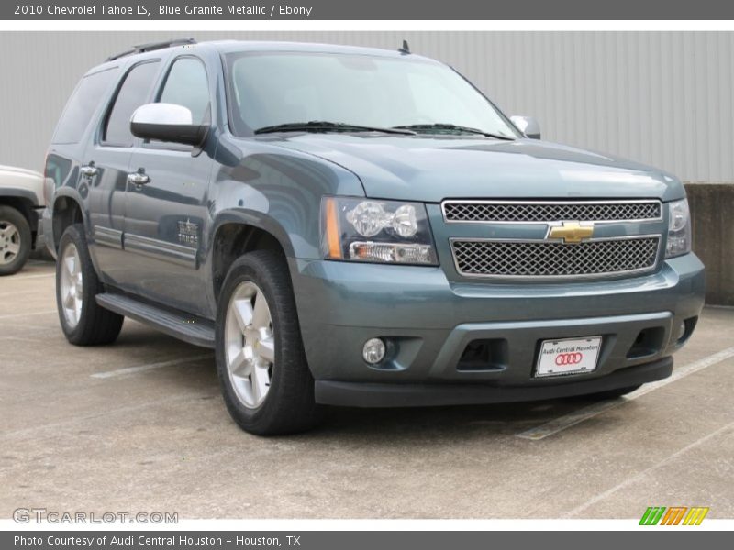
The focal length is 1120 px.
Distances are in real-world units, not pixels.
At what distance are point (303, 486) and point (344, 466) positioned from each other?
1.05 feet

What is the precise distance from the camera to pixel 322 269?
4457 mm

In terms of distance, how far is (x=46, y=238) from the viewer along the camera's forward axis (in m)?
7.95

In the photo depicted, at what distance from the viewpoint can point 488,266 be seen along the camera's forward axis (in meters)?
4.53

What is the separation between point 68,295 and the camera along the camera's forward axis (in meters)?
7.68

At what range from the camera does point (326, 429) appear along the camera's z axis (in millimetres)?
5051

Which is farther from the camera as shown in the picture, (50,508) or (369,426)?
(369,426)

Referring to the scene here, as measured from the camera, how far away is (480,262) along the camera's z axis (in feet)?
14.8

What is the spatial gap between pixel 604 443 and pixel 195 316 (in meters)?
2.25

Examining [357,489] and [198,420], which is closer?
[357,489]

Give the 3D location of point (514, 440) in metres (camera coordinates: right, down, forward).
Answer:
(0.64, 0.72, 4.88)

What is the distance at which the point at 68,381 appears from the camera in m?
6.29

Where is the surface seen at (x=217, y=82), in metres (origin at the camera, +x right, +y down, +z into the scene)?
(-0.76, -0.98, 5.71)

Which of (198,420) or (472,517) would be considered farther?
(198,420)

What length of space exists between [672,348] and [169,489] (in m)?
2.38

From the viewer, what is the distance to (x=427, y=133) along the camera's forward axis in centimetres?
566

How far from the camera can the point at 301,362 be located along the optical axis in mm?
4680

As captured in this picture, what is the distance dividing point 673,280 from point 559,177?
75 cm

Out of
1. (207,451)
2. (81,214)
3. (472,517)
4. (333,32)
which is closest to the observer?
(472,517)

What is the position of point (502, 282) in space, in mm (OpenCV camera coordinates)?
(550, 32, 4535)

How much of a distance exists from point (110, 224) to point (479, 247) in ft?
9.58

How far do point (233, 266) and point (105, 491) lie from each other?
131 cm

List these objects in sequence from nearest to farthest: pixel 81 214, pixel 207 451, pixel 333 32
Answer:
pixel 207 451
pixel 81 214
pixel 333 32
